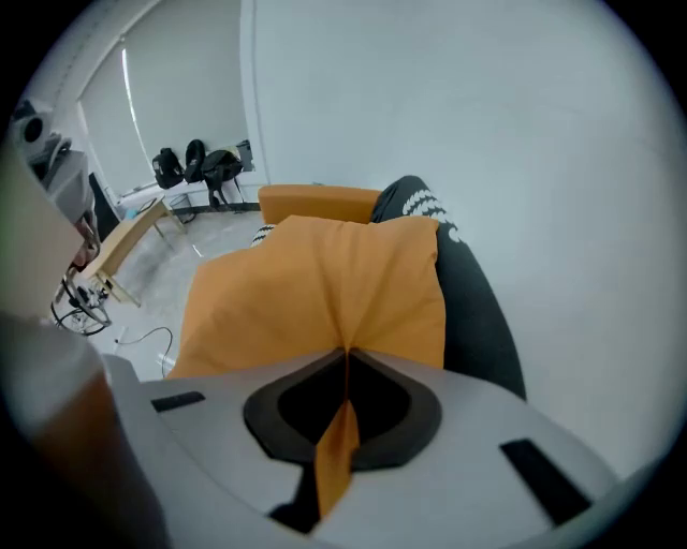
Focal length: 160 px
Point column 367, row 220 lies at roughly 0.713 metres from the camera.
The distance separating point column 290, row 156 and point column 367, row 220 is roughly 0.814 metres.
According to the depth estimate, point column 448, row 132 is 0.321 metres from the camera.
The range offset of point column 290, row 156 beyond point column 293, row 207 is 0.328 metres.
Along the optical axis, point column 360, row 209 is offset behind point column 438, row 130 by 0.309 metres.
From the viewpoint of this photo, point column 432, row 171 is 0.429 metres away.
